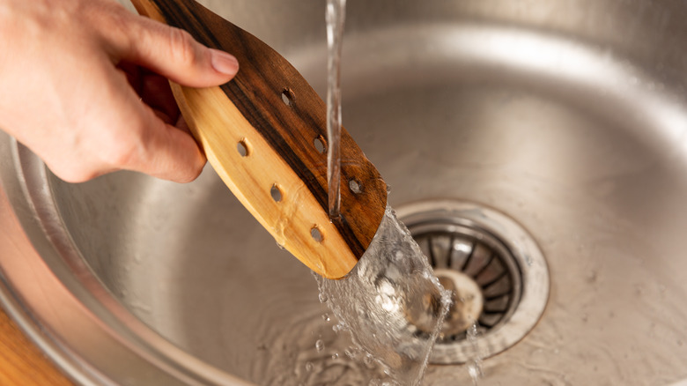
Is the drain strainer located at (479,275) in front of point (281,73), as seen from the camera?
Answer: no
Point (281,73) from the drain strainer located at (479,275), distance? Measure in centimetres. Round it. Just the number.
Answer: 22
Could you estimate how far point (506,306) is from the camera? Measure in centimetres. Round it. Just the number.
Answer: 62
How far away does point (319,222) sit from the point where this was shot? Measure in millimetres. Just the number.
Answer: 486
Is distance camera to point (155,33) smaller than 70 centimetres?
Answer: yes
